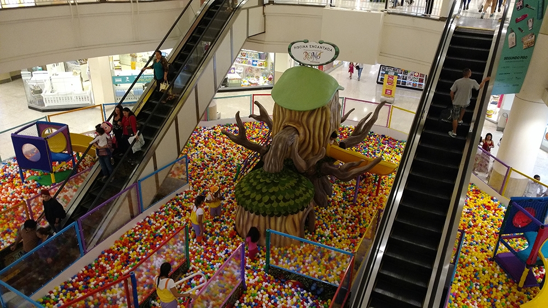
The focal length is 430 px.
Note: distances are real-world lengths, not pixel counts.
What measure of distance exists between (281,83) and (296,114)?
86 cm

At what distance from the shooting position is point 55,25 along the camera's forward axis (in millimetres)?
11406

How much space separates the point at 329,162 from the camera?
9688 millimetres

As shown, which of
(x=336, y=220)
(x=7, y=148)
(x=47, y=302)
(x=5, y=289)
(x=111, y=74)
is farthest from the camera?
(x=111, y=74)

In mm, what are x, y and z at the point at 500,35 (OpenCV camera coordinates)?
(4737, -2492, 9000)

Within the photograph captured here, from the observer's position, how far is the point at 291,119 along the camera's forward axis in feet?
29.4

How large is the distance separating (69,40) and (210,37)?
4027 mm

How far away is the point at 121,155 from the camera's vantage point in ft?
30.6

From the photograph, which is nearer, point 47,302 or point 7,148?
point 47,302

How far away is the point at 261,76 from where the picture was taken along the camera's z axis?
20469 mm

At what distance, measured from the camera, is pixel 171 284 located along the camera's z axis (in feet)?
20.6

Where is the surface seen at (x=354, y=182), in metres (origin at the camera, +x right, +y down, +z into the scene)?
(2.20, 0.79, 11.66)

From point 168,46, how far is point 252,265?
740 cm

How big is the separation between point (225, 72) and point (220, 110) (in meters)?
3.43

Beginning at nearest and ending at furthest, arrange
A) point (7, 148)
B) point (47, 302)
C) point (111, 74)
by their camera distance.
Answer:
point (47, 302), point (7, 148), point (111, 74)

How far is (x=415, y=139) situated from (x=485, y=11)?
6.82m

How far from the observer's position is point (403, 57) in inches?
484

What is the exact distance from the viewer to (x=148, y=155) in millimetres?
9406

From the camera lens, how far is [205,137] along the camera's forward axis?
549 inches

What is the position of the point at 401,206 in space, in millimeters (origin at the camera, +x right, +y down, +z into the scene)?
(2130, 879, 7180)

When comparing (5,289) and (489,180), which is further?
(489,180)

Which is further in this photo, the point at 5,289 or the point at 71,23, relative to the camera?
the point at 71,23

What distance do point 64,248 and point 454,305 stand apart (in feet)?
23.1
